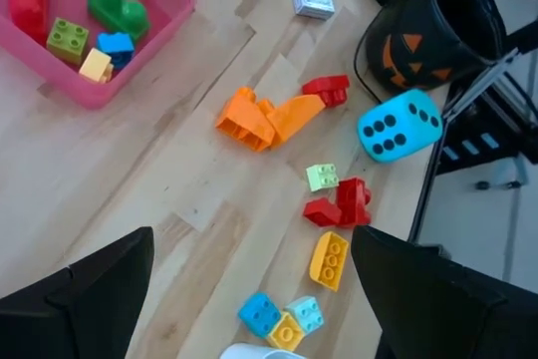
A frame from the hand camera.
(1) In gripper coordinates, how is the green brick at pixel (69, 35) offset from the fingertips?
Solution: left by 0.167 m, up by 0.084 m, forward by 0.252 m
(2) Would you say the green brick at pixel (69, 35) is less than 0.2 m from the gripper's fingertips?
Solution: no
